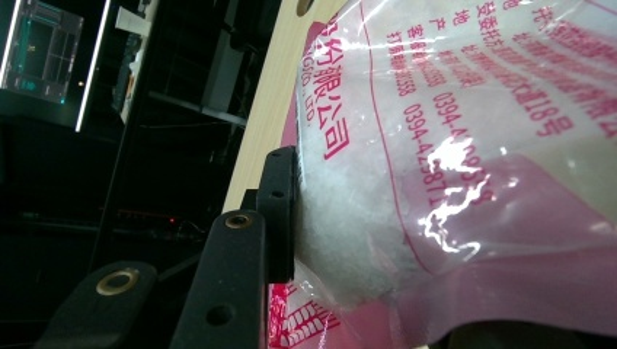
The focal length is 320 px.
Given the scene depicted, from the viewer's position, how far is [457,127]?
0.228 ft

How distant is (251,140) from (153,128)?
4.319ft

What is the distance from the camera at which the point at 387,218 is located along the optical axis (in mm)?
70

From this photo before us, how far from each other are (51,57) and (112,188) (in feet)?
2.54

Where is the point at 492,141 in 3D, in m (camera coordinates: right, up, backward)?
(0.038, 0.007, -0.064)

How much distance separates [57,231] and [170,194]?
0.62 meters

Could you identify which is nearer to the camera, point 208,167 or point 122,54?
point 122,54

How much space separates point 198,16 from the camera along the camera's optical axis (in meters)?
1.77

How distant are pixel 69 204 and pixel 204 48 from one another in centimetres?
112.9

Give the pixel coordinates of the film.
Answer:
(450, 159)

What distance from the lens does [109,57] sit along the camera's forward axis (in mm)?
1489

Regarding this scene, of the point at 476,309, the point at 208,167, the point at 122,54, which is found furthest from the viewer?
the point at 208,167

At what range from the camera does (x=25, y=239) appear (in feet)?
4.98

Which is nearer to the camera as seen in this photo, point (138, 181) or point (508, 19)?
point (508, 19)

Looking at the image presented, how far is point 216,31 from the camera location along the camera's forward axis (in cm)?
183.3

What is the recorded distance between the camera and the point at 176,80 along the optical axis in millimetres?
1687

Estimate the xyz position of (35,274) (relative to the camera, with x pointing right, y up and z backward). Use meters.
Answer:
(-1.285, -0.476, -1.481)

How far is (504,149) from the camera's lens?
0.06 meters
